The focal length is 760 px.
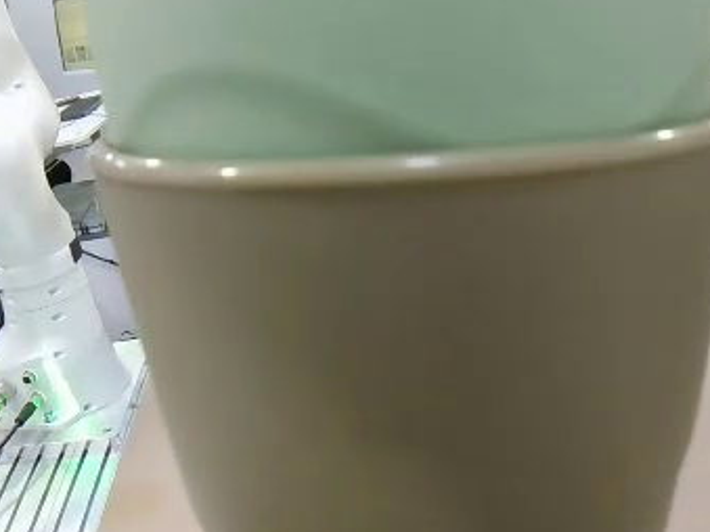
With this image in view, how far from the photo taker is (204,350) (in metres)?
0.074

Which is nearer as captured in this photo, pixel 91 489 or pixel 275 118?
pixel 275 118

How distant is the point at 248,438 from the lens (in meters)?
0.077

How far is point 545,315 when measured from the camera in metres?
0.065

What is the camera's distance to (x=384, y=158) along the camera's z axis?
6.2 cm

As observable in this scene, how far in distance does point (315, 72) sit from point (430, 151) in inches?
0.46

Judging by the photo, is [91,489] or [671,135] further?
[91,489]

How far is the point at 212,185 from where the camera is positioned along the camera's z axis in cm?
6.5

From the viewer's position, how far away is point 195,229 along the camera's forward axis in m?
0.067

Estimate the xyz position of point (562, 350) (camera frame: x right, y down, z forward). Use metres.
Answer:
(0.019, 0.008, 0.067)

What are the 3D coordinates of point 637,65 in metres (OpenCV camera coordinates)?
(0.025, -0.018, 0.062)

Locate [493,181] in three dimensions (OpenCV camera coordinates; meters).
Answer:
(0.011, -0.007, 0.060)

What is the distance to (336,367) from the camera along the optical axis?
6.8 cm

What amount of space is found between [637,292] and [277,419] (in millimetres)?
37

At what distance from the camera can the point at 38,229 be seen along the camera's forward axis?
0.790 metres

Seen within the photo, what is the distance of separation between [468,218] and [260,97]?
0.068ft

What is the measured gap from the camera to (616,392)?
71 mm

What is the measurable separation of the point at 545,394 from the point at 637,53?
3.3 centimetres

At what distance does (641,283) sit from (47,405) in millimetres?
886
